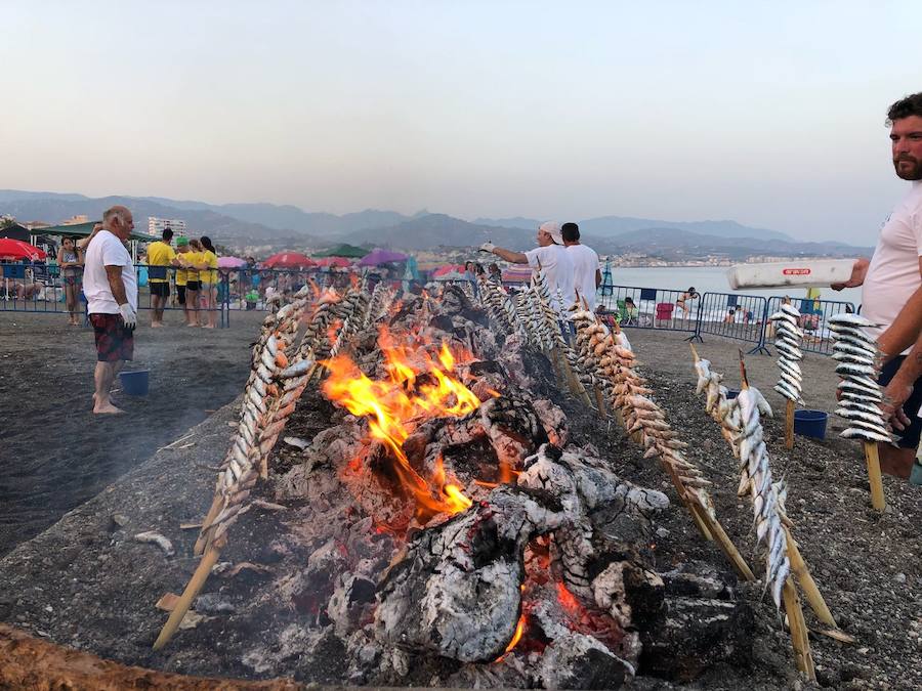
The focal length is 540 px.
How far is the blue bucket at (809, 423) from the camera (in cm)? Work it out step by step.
Opposite edges: (794, 424), (827, 424)
Actual size ≈ 34.2 cm
Size in the image = 827 - 794 = 33 px
Distance = focal length × actual size / size in the image = 540 × 34.2 / 33 = 559.6 cm
